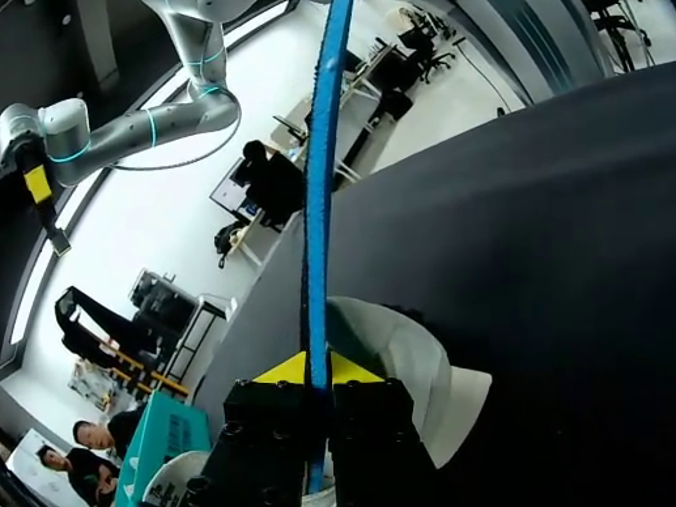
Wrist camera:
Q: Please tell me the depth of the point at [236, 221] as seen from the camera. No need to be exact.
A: Approximately 9 ft
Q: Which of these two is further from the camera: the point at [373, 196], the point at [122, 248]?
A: The point at [122, 248]
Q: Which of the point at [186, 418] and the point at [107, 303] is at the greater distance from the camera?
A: The point at [107, 303]
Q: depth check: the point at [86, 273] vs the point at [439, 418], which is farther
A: The point at [86, 273]
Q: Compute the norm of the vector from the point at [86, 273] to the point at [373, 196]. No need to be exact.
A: Approximately 10 ft
